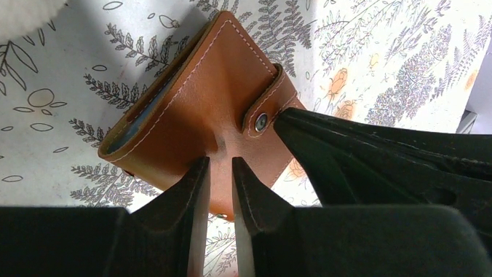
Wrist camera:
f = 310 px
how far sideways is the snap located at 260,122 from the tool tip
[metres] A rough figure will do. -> 0.02 m right
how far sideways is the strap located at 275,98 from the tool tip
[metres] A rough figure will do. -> 0.03 m right
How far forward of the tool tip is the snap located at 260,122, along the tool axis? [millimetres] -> 17 mm
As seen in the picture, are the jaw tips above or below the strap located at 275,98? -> below
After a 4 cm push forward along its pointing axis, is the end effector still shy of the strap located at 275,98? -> nope
